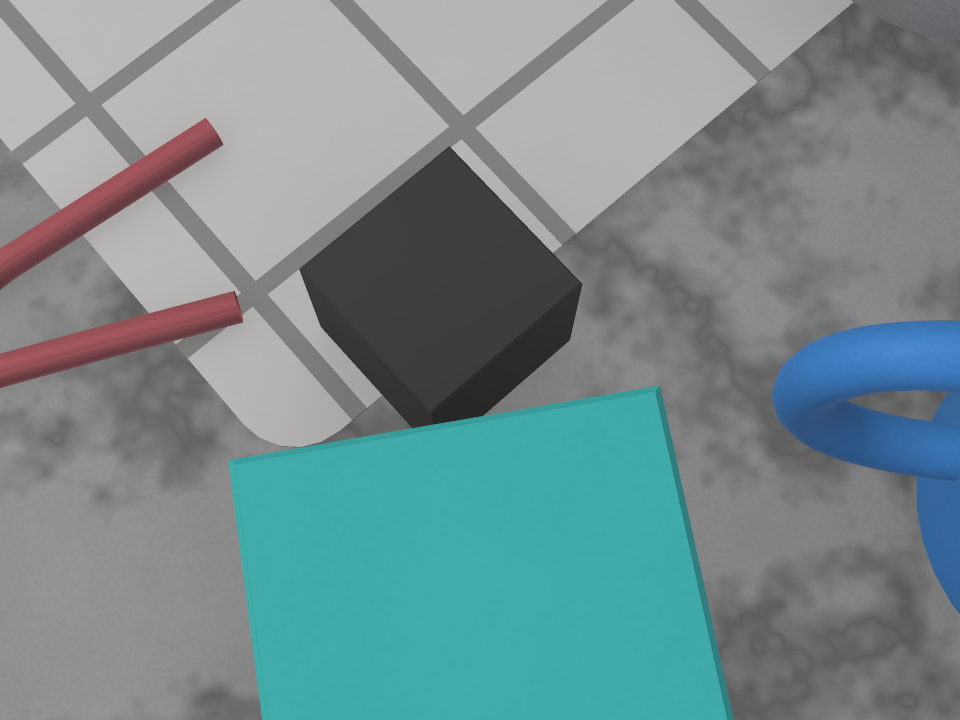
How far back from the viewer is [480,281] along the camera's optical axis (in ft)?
0.766

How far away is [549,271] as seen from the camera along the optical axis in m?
0.234

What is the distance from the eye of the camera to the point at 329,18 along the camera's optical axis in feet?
0.936

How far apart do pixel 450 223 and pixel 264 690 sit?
0.288ft

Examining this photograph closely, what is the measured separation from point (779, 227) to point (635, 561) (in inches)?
4.13

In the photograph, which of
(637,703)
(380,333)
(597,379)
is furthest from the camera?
(597,379)

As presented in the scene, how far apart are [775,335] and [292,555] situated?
0.117 m

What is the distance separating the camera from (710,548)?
0.840ft

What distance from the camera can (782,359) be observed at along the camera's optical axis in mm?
266

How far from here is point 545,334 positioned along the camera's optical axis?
0.244 meters

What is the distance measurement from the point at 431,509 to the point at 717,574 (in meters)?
0.081

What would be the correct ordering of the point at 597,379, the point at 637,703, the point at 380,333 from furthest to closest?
the point at 597,379 > the point at 380,333 > the point at 637,703

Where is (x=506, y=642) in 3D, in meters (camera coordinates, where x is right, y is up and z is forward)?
(0.004, -0.039, 0.189)

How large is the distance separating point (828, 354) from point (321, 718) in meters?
0.088

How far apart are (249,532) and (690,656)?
0.064m

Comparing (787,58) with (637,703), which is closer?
(637,703)

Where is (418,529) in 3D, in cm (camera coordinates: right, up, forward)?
(-0.9, -2.4, 19.3)

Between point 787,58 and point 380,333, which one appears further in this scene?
point 787,58

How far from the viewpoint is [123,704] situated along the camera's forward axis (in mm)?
248

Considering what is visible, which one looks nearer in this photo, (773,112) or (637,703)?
(637,703)

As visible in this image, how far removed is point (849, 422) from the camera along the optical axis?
9.04 inches

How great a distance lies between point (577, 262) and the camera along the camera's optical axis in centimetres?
27.1

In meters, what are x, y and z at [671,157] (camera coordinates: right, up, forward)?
(0.039, 0.041, 0.278)
